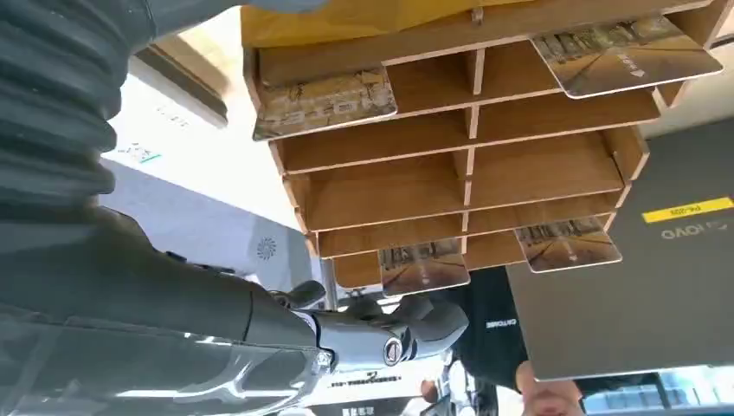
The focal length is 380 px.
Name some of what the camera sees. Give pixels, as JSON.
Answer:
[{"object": "wooden rack", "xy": [468, 173]}]

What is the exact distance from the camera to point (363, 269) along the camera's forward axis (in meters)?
0.29
